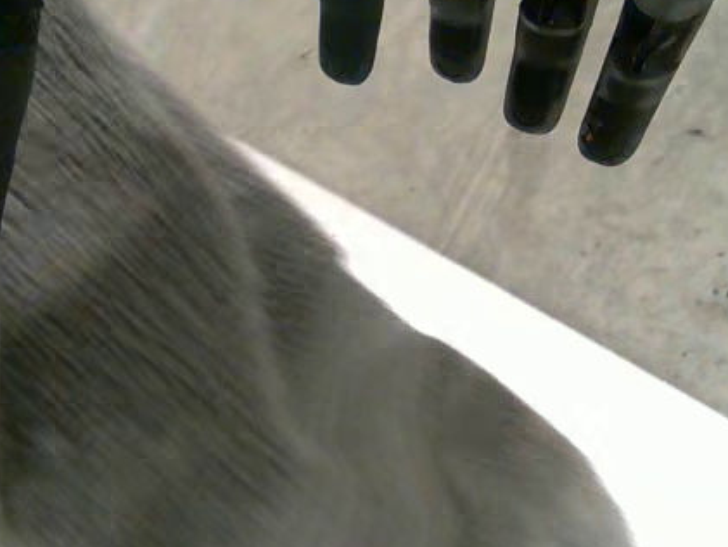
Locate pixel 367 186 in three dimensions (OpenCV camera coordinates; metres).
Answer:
(0.003, -0.080, 0.634)

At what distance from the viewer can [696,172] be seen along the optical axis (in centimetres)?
50.3

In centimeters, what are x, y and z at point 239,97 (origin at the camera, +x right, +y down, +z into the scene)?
(-12.8, -17.9, 70.2)

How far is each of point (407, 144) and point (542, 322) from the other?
0.198 m

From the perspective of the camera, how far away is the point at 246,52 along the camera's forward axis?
69.5 cm

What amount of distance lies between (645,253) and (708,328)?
69 mm

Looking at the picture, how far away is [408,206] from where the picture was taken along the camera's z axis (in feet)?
2.014

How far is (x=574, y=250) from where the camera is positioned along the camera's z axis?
546mm

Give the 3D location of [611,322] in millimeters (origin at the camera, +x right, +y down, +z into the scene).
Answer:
(190, 38, 534)

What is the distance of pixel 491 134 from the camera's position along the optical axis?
1.886ft

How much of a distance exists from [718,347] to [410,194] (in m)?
0.271

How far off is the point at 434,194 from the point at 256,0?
276 millimetres

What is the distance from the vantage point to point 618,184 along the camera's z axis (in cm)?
52.9

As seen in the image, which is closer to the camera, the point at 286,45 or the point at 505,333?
the point at 505,333

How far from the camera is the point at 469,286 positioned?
0.550m

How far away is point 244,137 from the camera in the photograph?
70.2 cm

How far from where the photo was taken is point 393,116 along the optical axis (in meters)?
0.618

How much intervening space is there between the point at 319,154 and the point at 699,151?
323 mm

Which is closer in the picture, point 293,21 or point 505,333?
point 505,333

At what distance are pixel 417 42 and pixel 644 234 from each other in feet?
0.818
